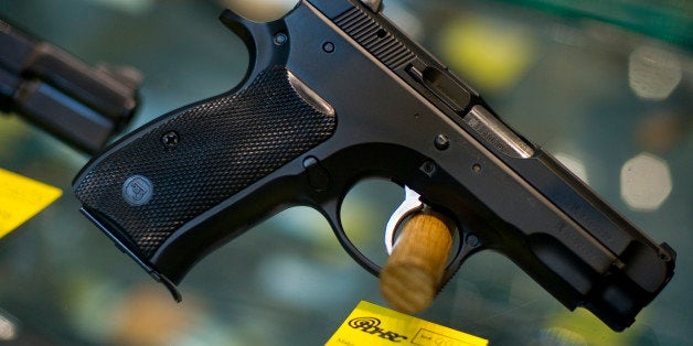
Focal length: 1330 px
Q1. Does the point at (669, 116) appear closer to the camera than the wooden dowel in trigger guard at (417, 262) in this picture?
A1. no

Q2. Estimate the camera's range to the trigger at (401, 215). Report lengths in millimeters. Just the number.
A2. 511

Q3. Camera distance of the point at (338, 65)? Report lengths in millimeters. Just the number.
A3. 506

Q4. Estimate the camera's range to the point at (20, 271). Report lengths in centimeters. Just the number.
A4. 53.0

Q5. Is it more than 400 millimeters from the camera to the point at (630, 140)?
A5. yes

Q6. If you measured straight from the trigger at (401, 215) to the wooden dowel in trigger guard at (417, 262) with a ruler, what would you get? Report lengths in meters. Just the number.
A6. 0.061

